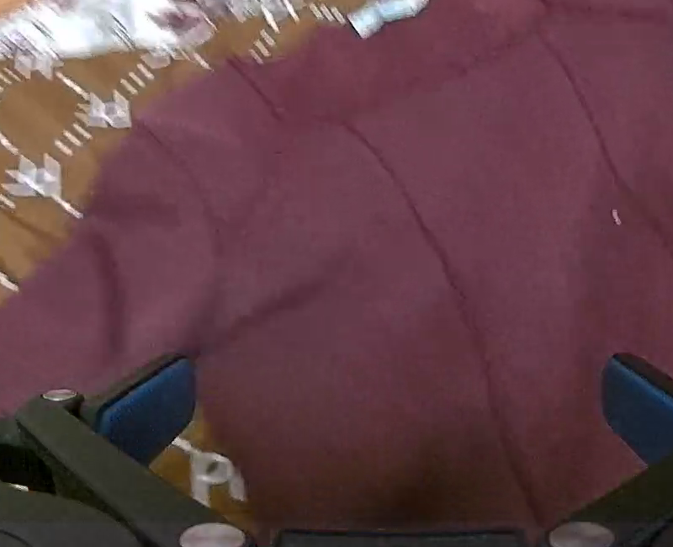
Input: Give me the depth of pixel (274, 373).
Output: Around 29.6 centimeters
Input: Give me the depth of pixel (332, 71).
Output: Around 38.8 centimeters
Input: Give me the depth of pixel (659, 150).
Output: Around 31.3 centimeters
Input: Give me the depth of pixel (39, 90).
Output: Around 39.8 centimeters
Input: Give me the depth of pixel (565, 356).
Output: Around 26.2 centimeters
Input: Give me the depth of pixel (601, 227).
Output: Around 30.3 centimeters
